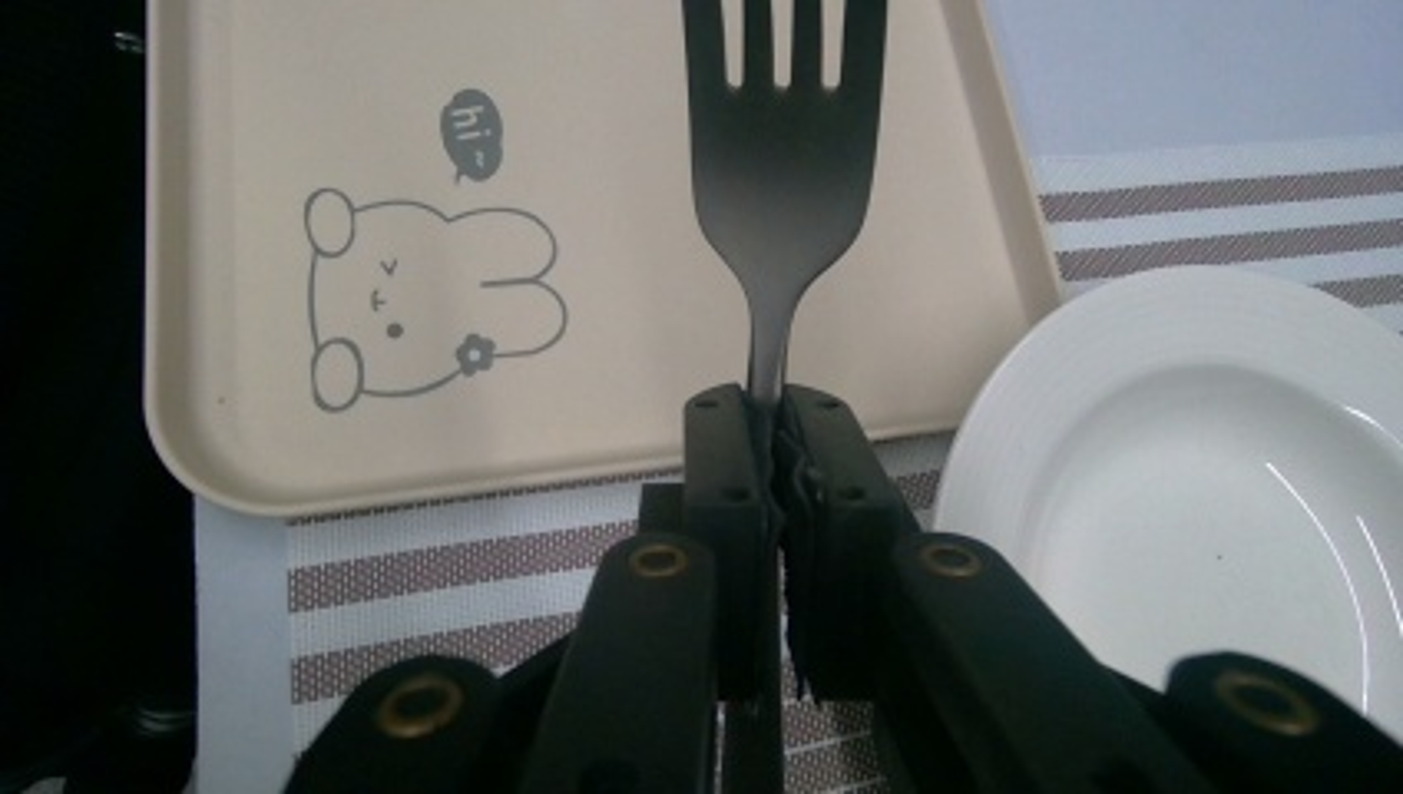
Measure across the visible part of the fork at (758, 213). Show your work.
Actual size ≈ 2.5 cm
Edge pixels: (696, 213), (865, 213)
Size in pixels = 865 − 696 = 169 px
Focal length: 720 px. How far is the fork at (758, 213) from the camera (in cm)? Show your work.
Distance from the camera = focal length × actual size ÷ size in pixels = 720 × 2.5 ÷ 169 = 10.7 cm
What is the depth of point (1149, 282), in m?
0.216
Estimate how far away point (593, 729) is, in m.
0.051
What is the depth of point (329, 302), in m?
0.205
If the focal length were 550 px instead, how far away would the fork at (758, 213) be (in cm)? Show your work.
Distance from the camera = focal length × actual size ÷ size in pixels = 550 × 2.5 ÷ 169 = 8.1 cm
